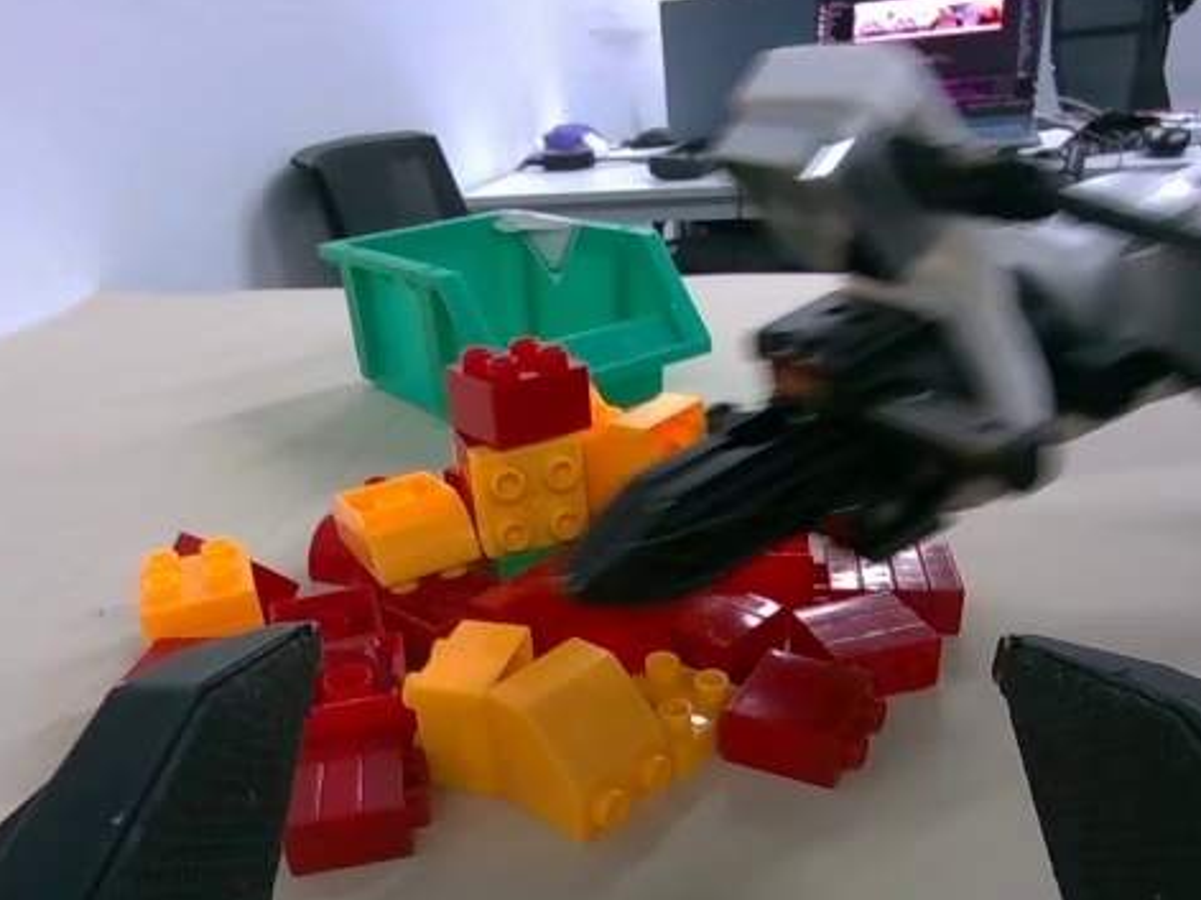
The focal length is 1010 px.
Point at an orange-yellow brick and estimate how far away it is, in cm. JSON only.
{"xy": [200, 595], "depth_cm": 27.7}
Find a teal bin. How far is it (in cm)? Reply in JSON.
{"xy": [404, 289], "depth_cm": 48.0}
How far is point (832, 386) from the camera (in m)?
0.234
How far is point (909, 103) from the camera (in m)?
0.200
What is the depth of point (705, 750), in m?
0.254
